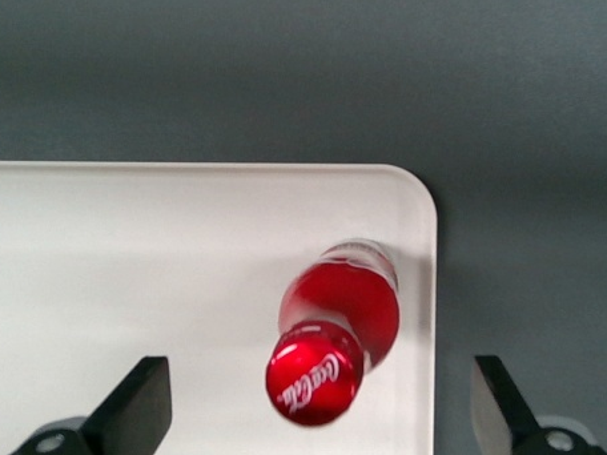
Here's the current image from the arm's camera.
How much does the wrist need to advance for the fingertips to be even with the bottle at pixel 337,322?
Around 1.0 cm to go.
